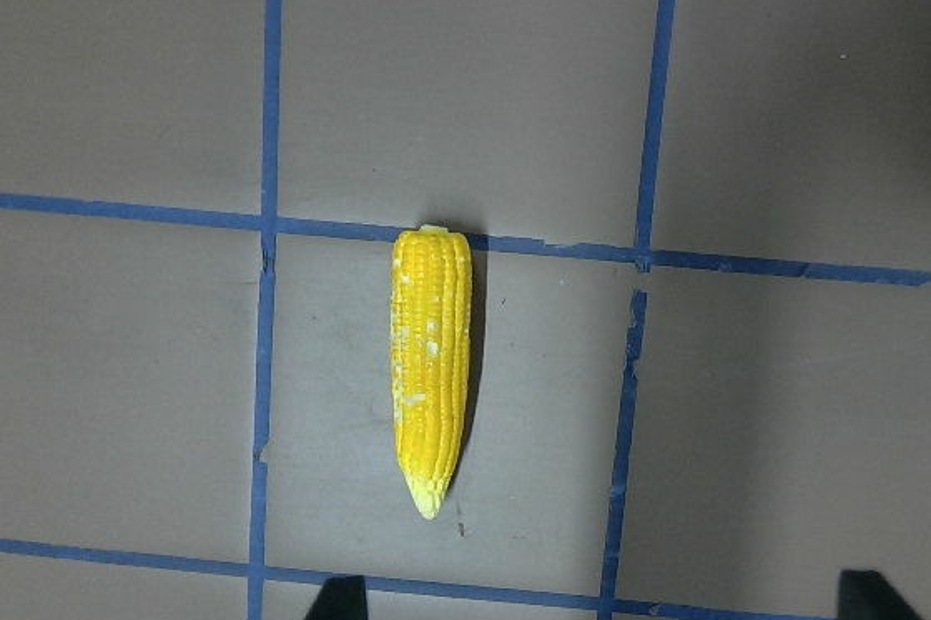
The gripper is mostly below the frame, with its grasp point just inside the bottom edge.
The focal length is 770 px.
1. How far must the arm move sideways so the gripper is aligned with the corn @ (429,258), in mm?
left 77 millimeters
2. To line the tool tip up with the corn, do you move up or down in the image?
up
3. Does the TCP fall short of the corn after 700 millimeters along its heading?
nope
